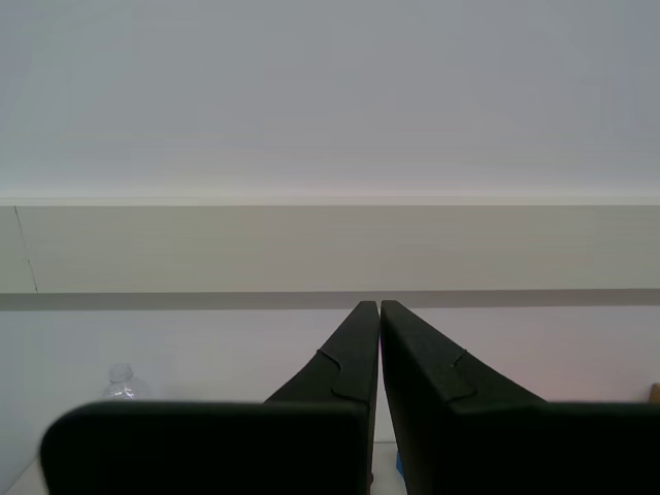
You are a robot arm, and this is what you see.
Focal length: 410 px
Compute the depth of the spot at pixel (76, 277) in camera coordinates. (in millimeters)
474

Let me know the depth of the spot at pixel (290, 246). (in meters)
0.463

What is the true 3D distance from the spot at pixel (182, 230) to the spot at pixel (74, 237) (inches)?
4.9

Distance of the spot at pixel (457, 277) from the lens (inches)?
18.8

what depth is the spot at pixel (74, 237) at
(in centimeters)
45.8

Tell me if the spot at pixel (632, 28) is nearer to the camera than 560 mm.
yes

